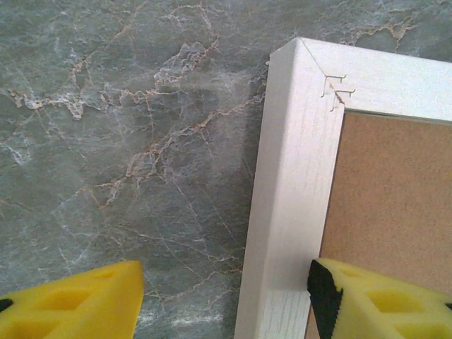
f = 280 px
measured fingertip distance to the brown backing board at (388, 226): 6.6 centimeters
